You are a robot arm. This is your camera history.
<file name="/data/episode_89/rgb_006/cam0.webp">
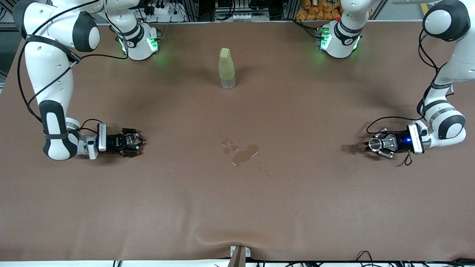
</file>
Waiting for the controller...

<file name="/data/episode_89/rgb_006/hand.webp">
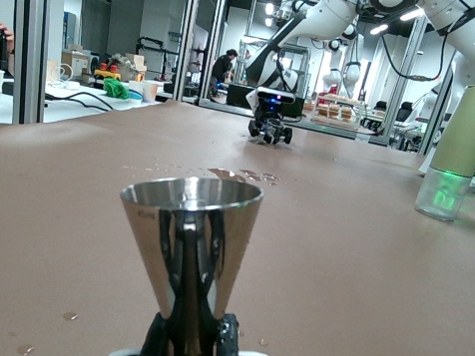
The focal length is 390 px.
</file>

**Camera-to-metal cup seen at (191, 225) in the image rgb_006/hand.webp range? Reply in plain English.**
Around 0.111 metres.

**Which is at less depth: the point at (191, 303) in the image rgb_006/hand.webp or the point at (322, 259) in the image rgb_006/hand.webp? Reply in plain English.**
That's the point at (191, 303) in the image rgb_006/hand.webp.

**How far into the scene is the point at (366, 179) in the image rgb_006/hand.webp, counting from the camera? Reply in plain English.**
Estimated at 0.945 metres.

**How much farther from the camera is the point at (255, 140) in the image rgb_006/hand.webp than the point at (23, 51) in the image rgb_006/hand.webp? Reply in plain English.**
Roughly 0.522 metres.

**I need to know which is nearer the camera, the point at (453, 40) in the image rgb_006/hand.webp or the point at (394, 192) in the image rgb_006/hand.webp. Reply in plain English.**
The point at (394, 192) in the image rgb_006/hand.webp is closest.

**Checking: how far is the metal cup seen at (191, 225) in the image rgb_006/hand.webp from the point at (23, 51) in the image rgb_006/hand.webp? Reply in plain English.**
Estimated: 0.692 metres.

